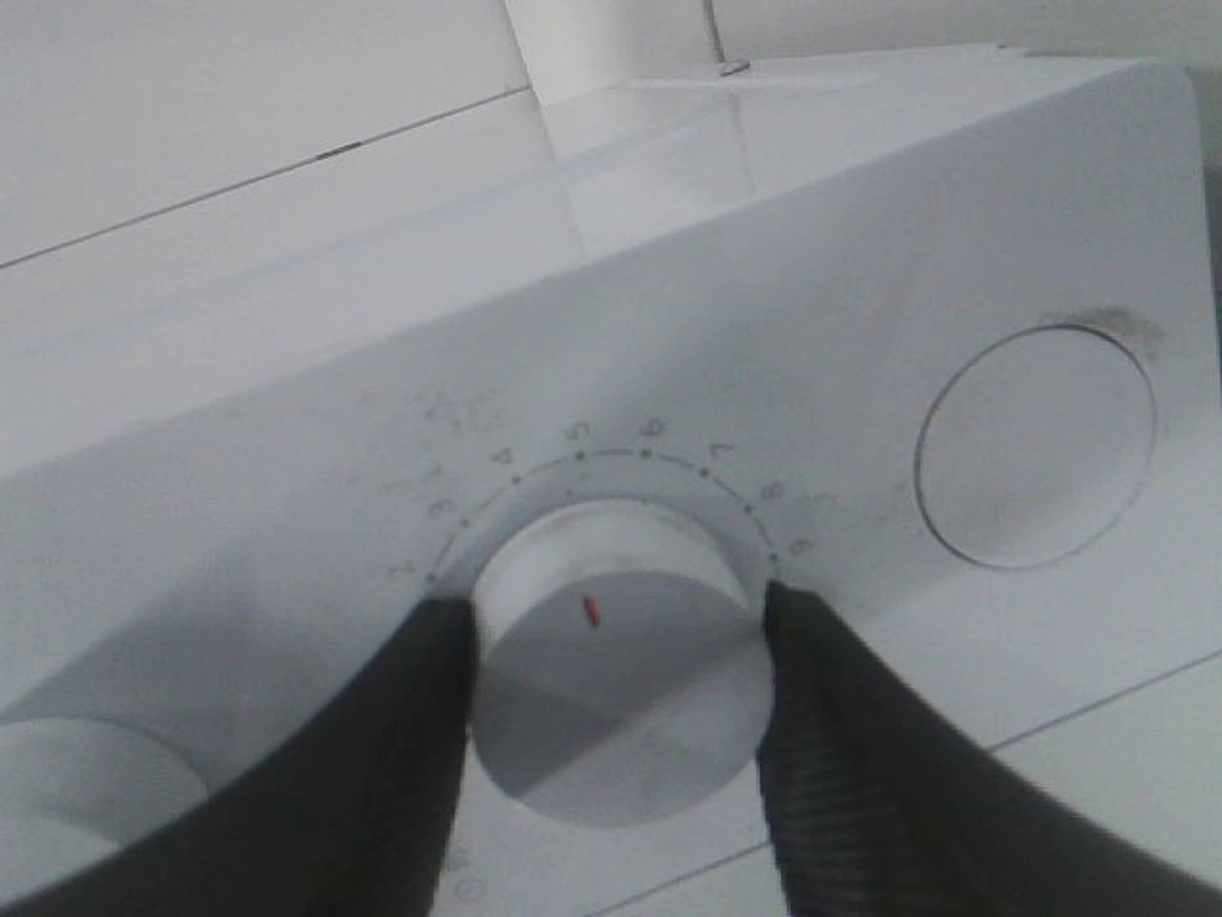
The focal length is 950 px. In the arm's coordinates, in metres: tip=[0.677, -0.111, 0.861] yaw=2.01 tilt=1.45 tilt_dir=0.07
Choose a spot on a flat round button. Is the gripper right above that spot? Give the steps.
Flat round button: pixel (1037, 444)
Where the gripper would land: (611, 668)
Offset right in the picture ~ -0.007 m (measured in the arm's xy plane; from this camera angle, the point appears right of the landing spot)
Offset up in the picture ~ -0.011 m (measured in the arm's xy plane; from this camera angle, the point appears above the landing spot)
Picture right, in the arm's axes = (cos(yaw), sin(yaw)) = (cos(2.01), sin(2.01)) = (-0.425, 0.905)
Picture up, in the arm's axes = (-sin(yaw), cos(yaw)) = (-0.905, -0.425)
Move = offset right * picture right + offset up * picture up = -0.007 * (-0.425, 0.905) + (-0.011) * (-0.905, -0.425) = (0.013, -0.002) m
Target = tip + move = (0.677, -0.111) + (0.013, -0.002) = (0.690, -0.113) m
Length of the move = sqrt(0.013**2 + (-0.002)**2) = 0.013 m
Lined up (within 0.02 m)? 0.013 < 0.02, so yes
